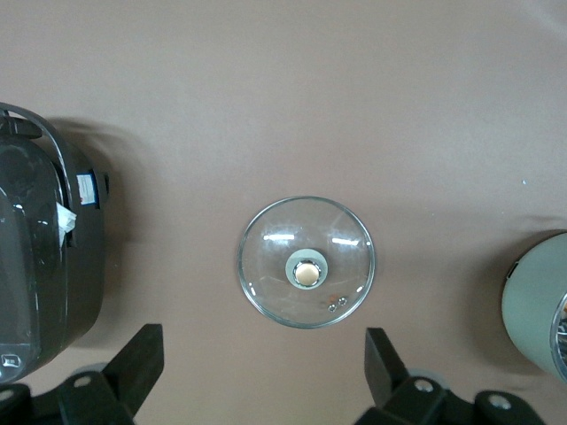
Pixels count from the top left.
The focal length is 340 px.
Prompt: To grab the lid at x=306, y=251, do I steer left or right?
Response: Right

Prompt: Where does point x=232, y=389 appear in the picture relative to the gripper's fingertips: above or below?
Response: Below

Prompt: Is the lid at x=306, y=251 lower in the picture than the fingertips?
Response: No

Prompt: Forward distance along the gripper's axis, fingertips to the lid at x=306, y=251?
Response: Roughly 16.6 in

